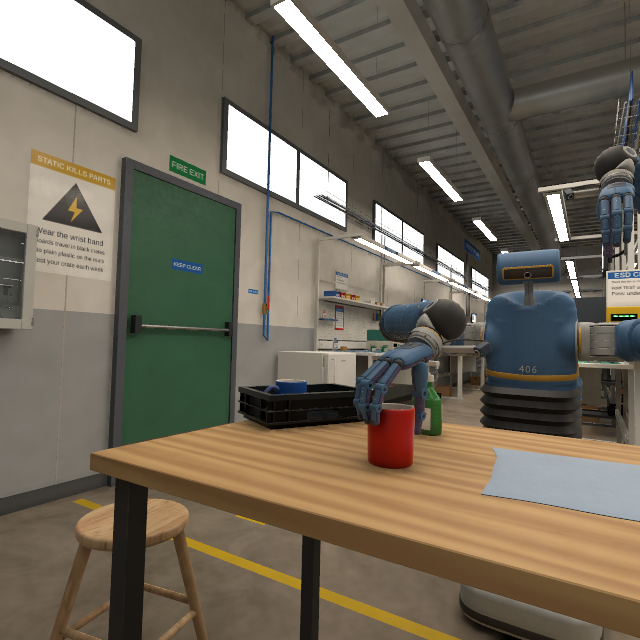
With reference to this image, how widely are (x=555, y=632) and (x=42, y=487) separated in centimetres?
255.7

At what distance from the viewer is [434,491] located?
0.602 m

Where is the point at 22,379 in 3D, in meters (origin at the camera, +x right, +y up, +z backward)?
(-1.627, -0.325, -2.386)

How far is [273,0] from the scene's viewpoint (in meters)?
2.589

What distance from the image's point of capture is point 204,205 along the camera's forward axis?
11.394ft

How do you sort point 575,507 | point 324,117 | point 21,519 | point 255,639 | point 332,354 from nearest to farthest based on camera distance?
1. point 575,507
2. point 255,639
3. point 21,519
4. point 332,354
5. point 324,117

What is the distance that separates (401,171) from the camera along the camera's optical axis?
7210 mm

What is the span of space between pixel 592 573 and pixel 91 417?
9.458 feet

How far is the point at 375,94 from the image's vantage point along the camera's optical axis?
3539mm

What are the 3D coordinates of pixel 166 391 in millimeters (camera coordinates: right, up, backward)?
(-1109, -516, -3151)

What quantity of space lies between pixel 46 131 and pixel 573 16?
169.70 inches

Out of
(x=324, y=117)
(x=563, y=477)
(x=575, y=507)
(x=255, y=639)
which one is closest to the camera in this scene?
(x=575, y=507)

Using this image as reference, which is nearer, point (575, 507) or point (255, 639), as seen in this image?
point (575, 507)

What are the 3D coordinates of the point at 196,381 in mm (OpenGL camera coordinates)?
(-960, -478, -3391)

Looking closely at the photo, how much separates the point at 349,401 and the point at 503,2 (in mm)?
4227

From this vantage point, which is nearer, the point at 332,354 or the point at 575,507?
the point at 575,507

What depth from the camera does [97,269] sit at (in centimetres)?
275.1

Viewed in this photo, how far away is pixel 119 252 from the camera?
112.40 inches

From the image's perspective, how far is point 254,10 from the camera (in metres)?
3.898

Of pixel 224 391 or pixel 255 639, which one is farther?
pixel 224 391

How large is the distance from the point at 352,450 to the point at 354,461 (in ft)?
0.248

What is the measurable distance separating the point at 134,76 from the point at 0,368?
2057 mm

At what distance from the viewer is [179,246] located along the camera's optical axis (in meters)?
3.259
